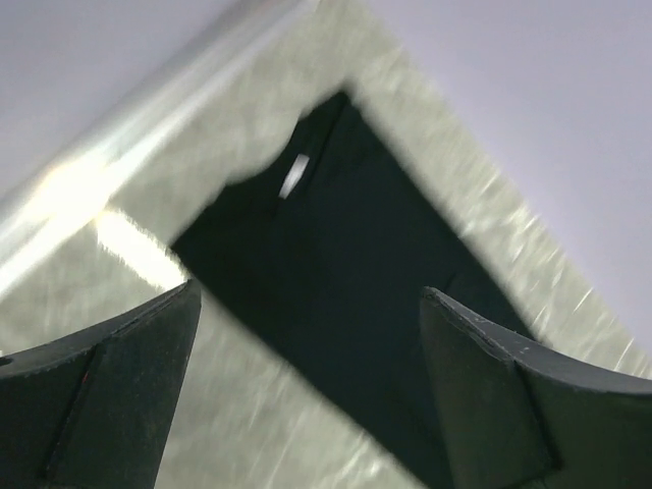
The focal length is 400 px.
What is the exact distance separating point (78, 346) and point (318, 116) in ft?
1.34

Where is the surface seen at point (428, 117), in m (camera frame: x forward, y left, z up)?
(0.538, -0.141, 0.175)

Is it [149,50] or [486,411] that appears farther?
[149,50]

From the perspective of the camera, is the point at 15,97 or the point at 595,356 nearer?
the point at 15,97

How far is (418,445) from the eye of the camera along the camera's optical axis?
465 millimetres

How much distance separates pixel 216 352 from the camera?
37.5cm

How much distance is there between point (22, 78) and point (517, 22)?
1.584 ft

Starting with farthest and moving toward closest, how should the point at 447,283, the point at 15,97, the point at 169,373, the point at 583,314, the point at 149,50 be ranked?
the point at 583,314
the point at 447,283
the point at 149,50
the point at 15,97
the point at 169,373

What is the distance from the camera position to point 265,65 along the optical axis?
0.43 m

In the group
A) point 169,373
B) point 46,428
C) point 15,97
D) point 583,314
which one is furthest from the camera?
point 583,314

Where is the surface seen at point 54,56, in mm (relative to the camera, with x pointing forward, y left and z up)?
(338, 231, 163)

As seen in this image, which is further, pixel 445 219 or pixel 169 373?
pixel 445 219

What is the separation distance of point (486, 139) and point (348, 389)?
0.40 metres

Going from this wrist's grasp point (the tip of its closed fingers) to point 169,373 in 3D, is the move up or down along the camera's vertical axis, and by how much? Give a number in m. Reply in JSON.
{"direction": "down", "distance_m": 0.021}

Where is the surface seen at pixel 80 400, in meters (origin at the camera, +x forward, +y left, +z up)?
(0.078, 0.048, -0.031)

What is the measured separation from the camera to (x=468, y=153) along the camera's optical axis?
0.57m

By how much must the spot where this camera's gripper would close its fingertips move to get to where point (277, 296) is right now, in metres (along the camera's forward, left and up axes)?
(0.257, 0.042, -0.033)

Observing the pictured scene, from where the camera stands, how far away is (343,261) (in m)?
0.45

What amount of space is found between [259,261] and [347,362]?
148 millimetres

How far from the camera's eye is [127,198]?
1.160 ft

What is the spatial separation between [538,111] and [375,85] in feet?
0.68

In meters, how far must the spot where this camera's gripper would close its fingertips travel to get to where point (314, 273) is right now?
0.28

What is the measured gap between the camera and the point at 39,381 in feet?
0.22

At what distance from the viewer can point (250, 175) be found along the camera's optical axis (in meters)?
0.41

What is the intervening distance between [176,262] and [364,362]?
227 mm

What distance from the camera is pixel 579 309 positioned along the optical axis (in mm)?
655

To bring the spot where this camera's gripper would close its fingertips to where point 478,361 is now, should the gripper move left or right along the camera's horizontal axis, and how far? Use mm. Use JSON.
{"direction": "right", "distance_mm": 42}
